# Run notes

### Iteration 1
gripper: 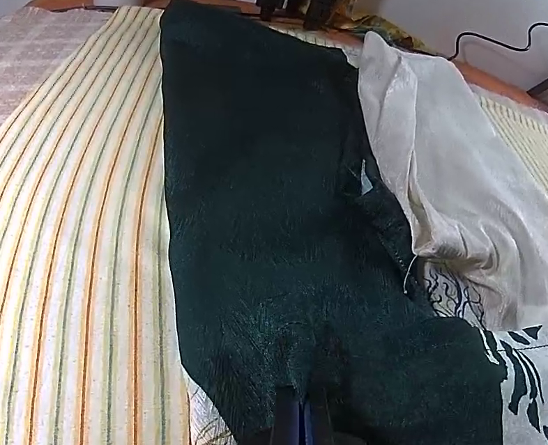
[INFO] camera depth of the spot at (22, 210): 17.7 centimeters
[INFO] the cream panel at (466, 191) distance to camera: 25.5 centimeters
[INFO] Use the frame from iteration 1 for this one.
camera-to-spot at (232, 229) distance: 18.5 centimeters

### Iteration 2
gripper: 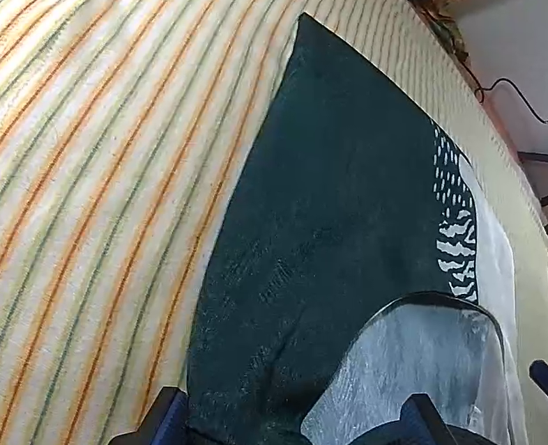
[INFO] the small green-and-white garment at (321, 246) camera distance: 17.0 centimeters
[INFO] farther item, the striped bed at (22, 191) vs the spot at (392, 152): The spot at (392, 152)

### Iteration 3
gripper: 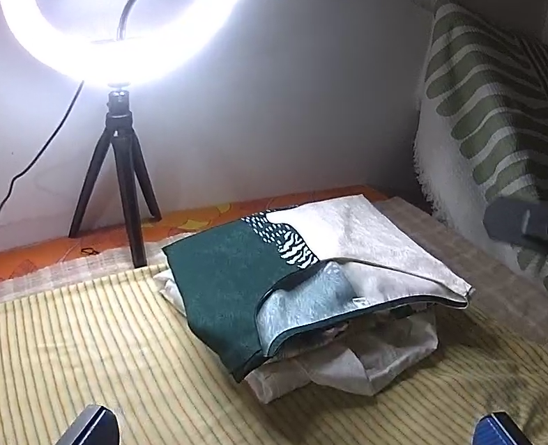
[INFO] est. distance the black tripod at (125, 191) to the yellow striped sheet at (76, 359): 20.5 centimeters
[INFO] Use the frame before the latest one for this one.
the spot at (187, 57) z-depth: 16.3 centimeters
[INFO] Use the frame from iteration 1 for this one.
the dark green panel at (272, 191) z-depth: 20.9 centimeters
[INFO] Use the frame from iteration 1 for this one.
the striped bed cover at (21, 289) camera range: 14.9 centimeters
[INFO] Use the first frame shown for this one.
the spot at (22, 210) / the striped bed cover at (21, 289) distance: 4.6 centimeters
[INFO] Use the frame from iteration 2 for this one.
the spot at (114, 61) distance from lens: 13.9 centimeters
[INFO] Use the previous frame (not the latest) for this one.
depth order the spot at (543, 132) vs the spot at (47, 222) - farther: The spot at (543, 132)
